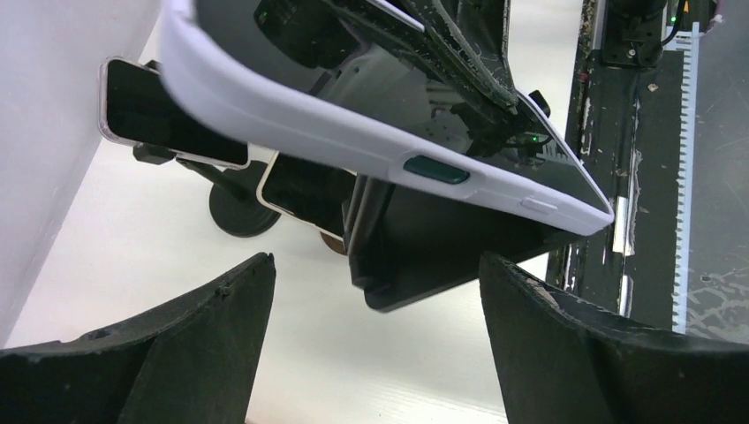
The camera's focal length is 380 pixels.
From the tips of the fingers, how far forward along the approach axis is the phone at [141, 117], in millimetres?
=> 196 mm
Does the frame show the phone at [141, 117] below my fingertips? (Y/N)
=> N
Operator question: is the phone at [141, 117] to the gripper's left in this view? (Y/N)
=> Y
